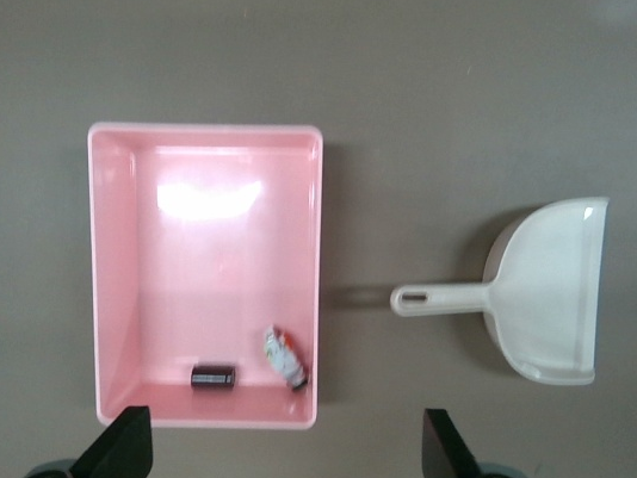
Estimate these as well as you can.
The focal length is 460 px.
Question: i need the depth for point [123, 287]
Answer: 21.6 inches.

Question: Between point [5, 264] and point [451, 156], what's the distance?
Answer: 22.9 inches.

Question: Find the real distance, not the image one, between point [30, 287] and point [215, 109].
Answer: 12.9 inches.

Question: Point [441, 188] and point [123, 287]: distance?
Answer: 16.2 inches.

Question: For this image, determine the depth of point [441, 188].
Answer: 23.2 inches.

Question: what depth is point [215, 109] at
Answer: 22.8 inches.

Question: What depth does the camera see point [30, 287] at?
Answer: 23.0 inches.

